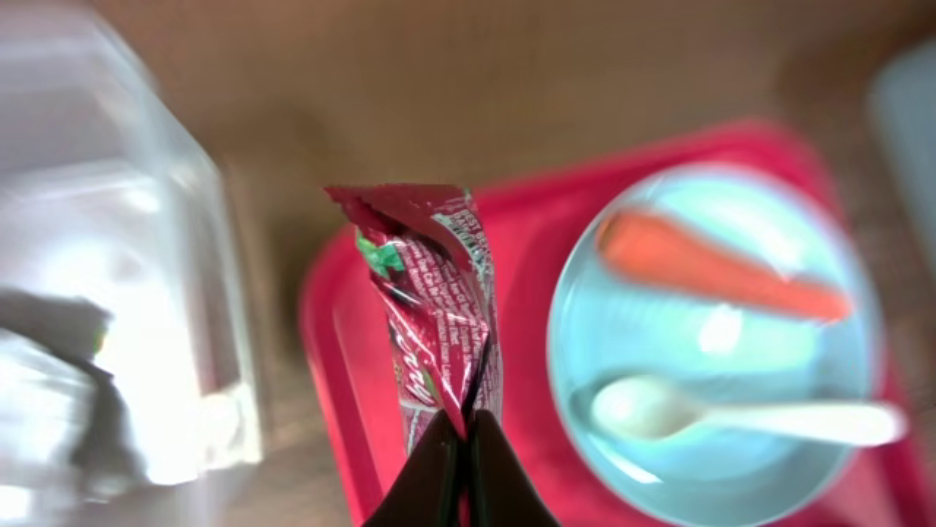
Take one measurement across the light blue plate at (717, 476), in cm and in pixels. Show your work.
Actual span ≈ 17.6 cm
Opposite edges: (555, 290), (855, 398)
Span in the image = √((855 − 555)² + (398 − 290)²) = 319 px
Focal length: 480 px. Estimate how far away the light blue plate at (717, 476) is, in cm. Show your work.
Distance from the camera = focal length × actual span / span in the image = 480 × 17.6 / 319 = 26.5 cm
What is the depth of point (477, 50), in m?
0.270
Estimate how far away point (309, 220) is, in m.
0.248
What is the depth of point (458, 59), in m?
0.268
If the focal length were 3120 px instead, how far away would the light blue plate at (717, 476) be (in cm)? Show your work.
Distance from the camera = focal length × actual span / span in the image = 3120 × 17.6 / 319 = 172.1 cm
